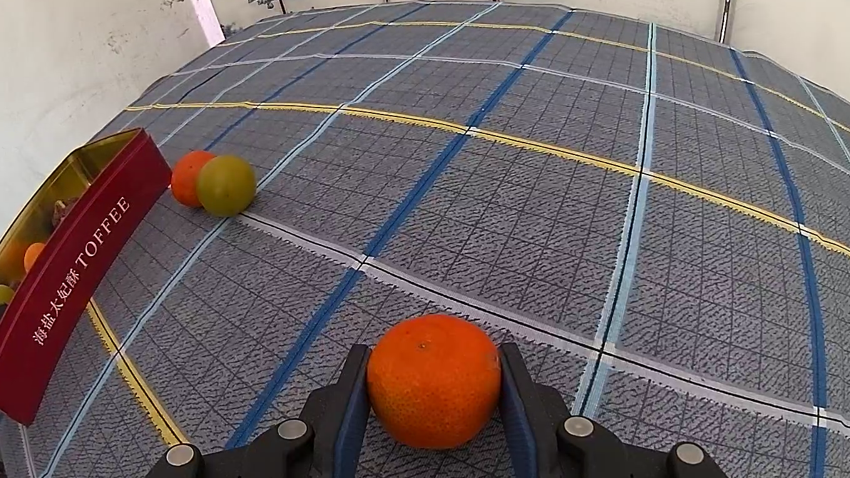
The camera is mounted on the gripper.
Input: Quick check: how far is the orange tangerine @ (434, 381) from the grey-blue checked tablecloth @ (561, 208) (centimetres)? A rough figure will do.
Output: It's about 11cm.
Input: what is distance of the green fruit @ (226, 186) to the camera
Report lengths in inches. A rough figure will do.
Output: The green fruit @ (226, 186) sits about 7in away.
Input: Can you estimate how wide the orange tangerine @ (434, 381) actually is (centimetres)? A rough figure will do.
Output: Around 4cm across.
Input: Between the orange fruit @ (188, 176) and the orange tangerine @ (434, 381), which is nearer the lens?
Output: The orange tangerine.
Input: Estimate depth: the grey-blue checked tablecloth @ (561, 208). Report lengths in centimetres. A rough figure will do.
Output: 17cm from the camera.
